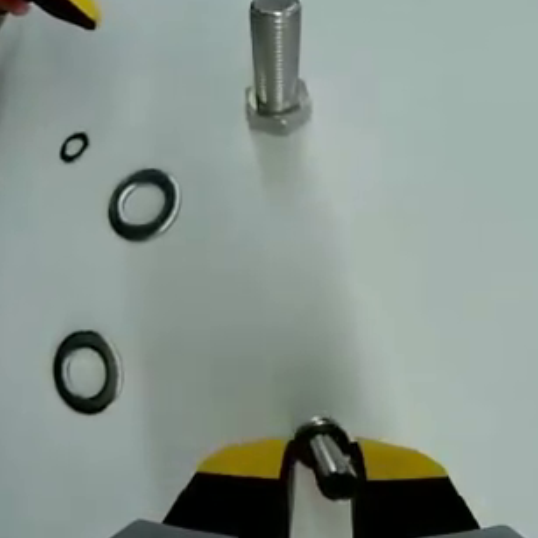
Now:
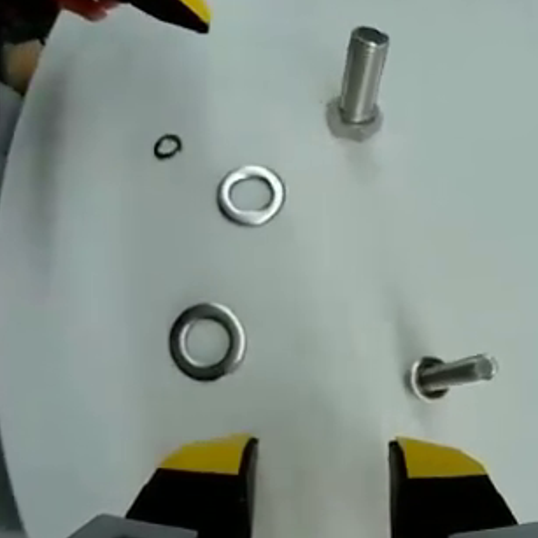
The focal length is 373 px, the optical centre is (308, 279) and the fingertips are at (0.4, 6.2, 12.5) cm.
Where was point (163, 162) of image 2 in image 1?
[67, 166]
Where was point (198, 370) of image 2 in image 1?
[79, 402]
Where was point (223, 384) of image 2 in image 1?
[103, 416]
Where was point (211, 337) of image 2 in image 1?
[90, 367]
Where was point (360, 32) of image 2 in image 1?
[260, 0]
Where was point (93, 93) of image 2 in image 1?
[22, 89]
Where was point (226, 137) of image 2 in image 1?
[132, 134]
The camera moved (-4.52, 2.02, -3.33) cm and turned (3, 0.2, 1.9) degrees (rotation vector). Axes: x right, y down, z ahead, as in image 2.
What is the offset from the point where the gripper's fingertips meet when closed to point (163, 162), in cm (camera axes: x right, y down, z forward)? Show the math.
Match in image 1: (67, 166)
Lens distortion: too large to triangulate
Depth by eye ≈ 19.4 cm
Right of the camera ≈ -8.3 cm
Down from the camera ≈ -6.7 cm
Offset = (right, down, depth) - fingertips = (-8.3, -6.7, 19.4) - (0.4, 6.2, 12.5) = (-8.7, -12.9, 6.9) cm
Would closing now pinch that exact spot? no
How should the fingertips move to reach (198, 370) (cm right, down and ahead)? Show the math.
Match in image 1: (79, 402)
Lens distortion: too large to triangulate
Depth by eye ≈ 15.8 cm
Right of the camera ≈ -4.9 cm
Down from the camera ≈ 4.1 cm
Offset = (right, down, depth) - fingertips = (-4.9, 4.1, 15.8) - (0.4, 6.2, 12.5) = (-5.3, -2.1, 3.3) cm
Would closing now pinch that exact spot? no
